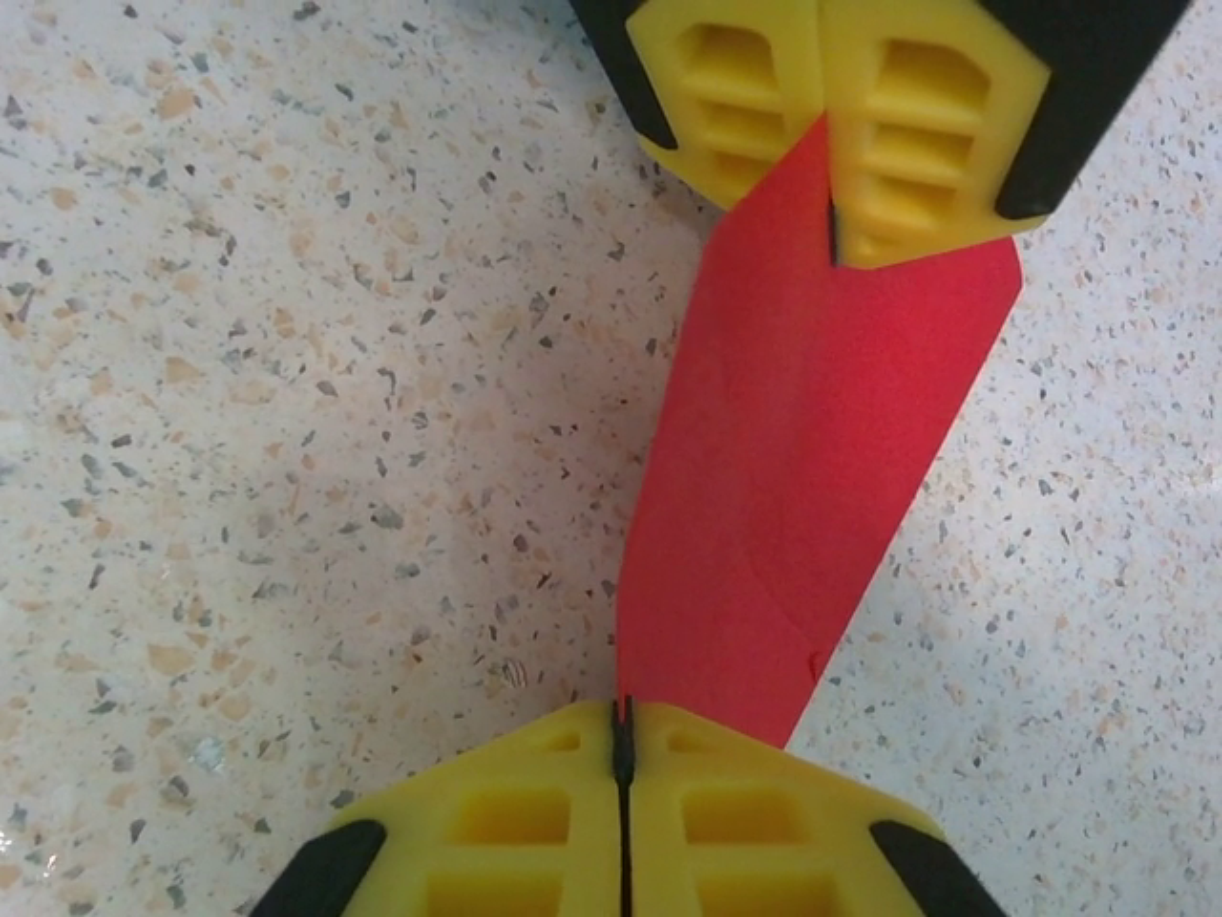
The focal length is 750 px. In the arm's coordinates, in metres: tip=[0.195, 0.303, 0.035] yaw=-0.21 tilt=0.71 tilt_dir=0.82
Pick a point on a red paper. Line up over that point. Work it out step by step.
Red paper: pixel (821, 377)
Where the gripper would land: (556, 708)
Gap right in the picture ≈ 0.044 m
Gap up in the picture ≈ 0.054 m
Picture right, in the arm's axes = (cos(yaw), sin(yaw)) = (cos(-0.21), sin(-0.21)) = (0.978, -0.208)
Picture up, in the arm's axes = (-sin(yaw), cos(yaw)) = (0.208, 0.978)
Move = gap right × picture right + gap up × picture up = 0.044 × (0.978, -0.208) + 0.054 × (0.208, 0.978) = (0.054, 0.044) m
New position = tip + move = (0.195, 0.303) + (0.054, 0.044) = (0.249, 0.347) m
Distance to move = √(0.054² + 0.044²) = 0.070 m
Lined up before the move (within 0.02 m)? 0.070 ≥ 0.02, so no
